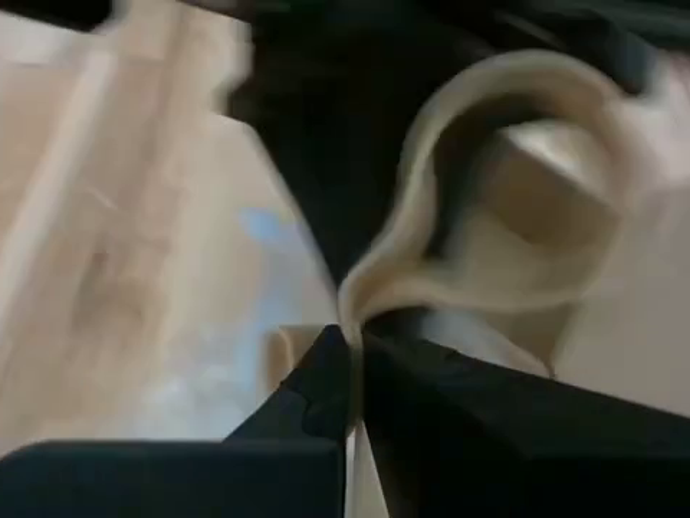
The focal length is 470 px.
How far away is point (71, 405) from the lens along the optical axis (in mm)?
194

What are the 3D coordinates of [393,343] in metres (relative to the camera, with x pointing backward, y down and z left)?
(-0.091, 0.016, -0.009)

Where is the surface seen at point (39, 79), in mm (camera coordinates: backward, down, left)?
(-271, -111, 189)

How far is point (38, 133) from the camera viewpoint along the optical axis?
25.4 centimetres

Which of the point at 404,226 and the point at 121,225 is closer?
the point at 404,226

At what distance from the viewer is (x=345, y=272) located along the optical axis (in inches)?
4.71

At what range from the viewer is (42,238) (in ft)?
0.741

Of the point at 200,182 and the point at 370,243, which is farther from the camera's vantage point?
the point at 200,182

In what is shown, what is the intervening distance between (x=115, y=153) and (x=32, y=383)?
132 millimetres

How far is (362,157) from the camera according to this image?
4.29 inches

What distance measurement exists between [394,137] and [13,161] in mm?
238

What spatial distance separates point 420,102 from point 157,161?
19.9cm

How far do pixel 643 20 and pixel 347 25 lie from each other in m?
0.398

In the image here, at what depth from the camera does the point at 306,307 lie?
23.7 cm

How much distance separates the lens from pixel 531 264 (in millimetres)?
141

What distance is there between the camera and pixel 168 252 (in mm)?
236
